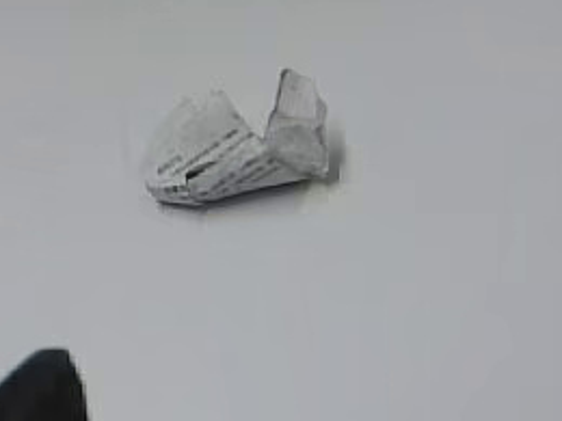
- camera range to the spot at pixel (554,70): 46.2 cm.
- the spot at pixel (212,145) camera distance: 42.9 cm.
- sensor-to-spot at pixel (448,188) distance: 42.4 cm.
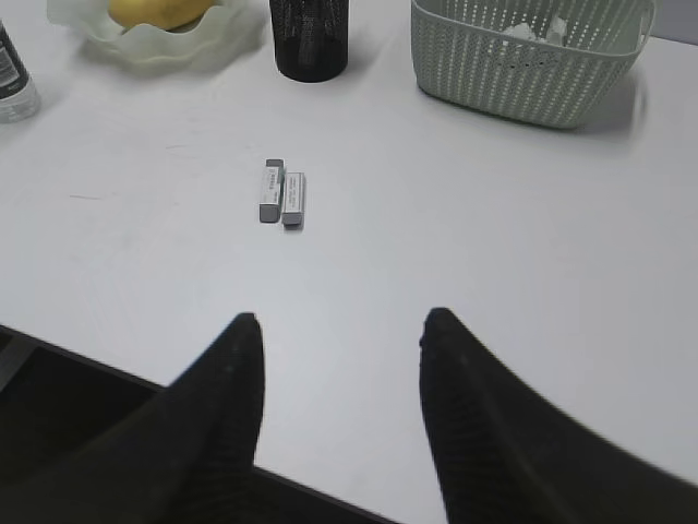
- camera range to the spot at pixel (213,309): 38.3 cm.
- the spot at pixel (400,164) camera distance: 47.3 cm.
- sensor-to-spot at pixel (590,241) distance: 42.5 cm.
